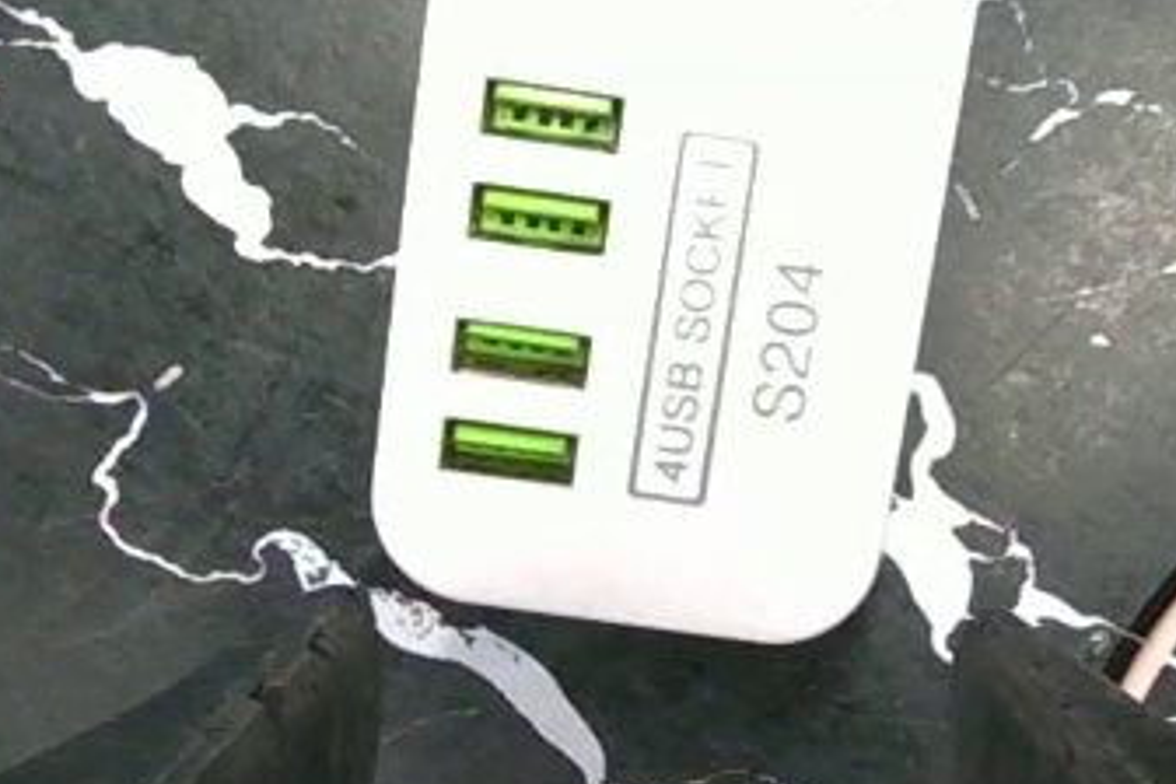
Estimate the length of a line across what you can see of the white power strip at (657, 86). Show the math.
Physical span ~ 4.8 cm
Edge pixels: (424, 54), (958, 128)
Apparent span = sqrt((958 - 424)**2 + (128 - 54)**2) = 539 px
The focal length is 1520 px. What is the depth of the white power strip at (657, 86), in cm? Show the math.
Depth = focal length * physical span / apparent span = 1520 * 4.8 / 539 = 13.5 cm
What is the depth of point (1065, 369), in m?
0.171
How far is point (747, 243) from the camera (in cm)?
13.8
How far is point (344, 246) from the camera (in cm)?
16.7
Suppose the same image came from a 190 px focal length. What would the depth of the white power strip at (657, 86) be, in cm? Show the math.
Depth = focal length * physical span / apparent span = 190 * 4.8 / 539 = 1.7 cm
